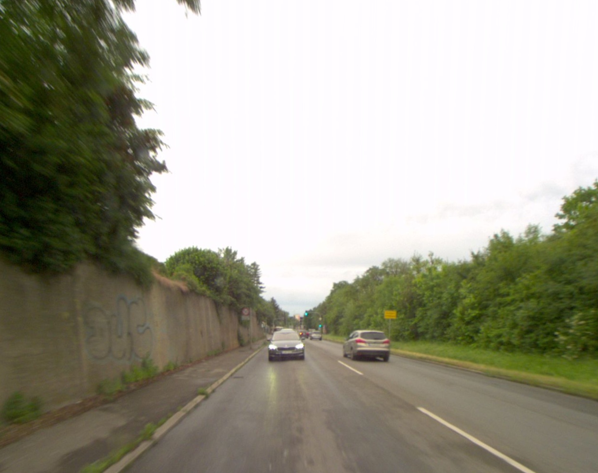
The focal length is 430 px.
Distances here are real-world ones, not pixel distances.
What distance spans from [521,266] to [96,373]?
22904mm

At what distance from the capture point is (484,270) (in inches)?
1110

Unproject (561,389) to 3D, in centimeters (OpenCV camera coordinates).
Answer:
(669, 391, 1076)

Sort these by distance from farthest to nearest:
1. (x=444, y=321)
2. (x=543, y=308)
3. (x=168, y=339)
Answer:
(x=444, y=321) > (x=543, y=308) > (x=168, y=339)

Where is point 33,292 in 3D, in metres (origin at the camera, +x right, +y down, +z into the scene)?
(-4.52, 0.94, 7.15)

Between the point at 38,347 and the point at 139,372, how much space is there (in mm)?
4557

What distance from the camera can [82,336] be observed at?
844cm

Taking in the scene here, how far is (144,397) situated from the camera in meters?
9.50

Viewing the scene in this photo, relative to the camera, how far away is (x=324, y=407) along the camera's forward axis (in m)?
8.54

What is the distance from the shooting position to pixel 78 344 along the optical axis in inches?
323

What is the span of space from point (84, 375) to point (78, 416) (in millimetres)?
1151

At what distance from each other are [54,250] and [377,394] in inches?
294

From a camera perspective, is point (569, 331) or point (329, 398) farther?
point (569, 331)

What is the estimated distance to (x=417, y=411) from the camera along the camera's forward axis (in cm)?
791

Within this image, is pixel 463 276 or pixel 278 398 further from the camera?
pixel 463 276

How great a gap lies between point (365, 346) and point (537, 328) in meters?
7.38

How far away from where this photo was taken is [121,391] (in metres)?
9.45

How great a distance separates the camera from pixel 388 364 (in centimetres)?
1937

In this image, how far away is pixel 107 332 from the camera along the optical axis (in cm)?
974

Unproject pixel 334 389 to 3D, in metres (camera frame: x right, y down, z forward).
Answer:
(0.93, 4.00, 10.85)

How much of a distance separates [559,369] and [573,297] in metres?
3.44

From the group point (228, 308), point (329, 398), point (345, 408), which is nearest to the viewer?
point (345, 408)
